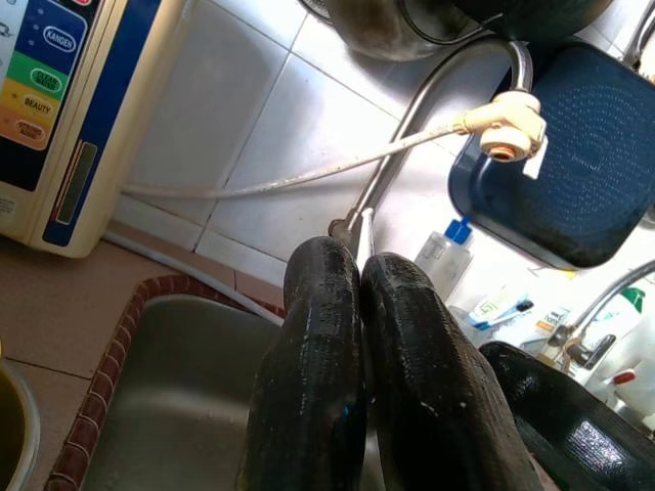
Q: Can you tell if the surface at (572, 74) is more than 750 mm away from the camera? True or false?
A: False
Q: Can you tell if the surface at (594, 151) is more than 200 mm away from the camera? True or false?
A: True
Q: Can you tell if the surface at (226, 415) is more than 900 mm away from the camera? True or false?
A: False
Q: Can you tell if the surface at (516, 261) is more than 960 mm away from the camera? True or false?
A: False
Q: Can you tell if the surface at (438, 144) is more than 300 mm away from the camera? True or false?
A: True
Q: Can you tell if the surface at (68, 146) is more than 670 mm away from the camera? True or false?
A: False
